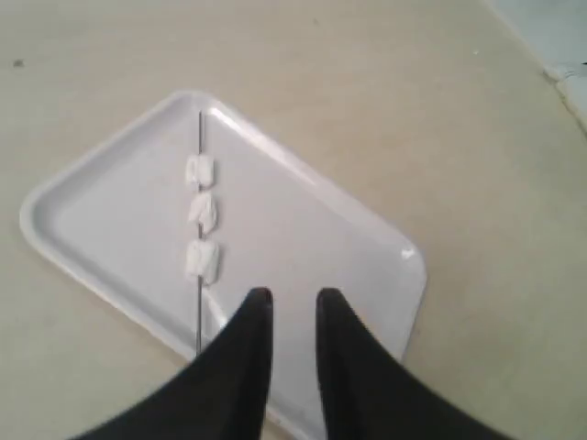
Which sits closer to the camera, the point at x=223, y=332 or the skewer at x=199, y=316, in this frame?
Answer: That's the point at x=223, y=332.
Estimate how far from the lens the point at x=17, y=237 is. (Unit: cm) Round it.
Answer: Around 26 cm.
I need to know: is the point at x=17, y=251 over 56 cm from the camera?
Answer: no
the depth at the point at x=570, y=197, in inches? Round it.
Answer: Close to 23 in.
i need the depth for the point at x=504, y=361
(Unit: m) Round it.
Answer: The point at x=504, y=361 sits about 0.39 m away.
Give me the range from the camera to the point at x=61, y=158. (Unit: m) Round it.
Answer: 0.30 m, roughly.
